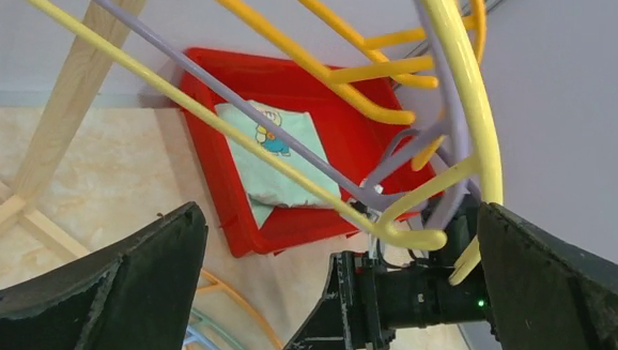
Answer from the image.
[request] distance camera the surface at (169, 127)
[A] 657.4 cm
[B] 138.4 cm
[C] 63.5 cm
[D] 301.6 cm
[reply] C
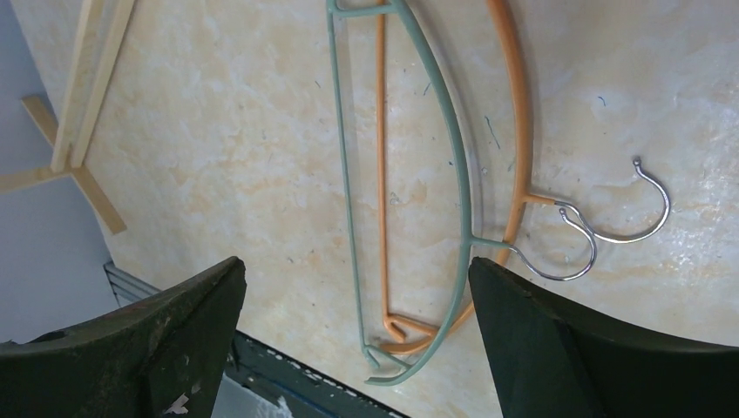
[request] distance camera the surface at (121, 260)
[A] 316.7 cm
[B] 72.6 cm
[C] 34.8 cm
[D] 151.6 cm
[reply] B
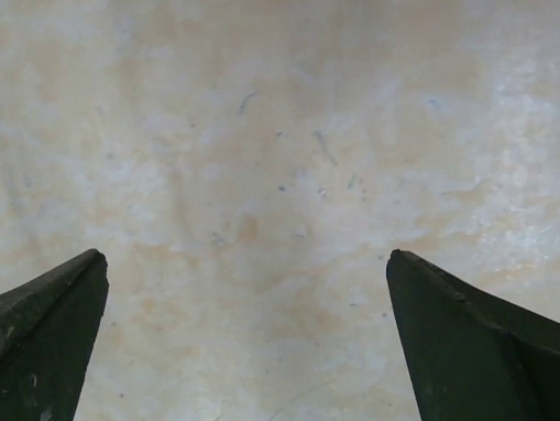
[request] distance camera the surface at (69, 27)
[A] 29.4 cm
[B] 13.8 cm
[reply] A
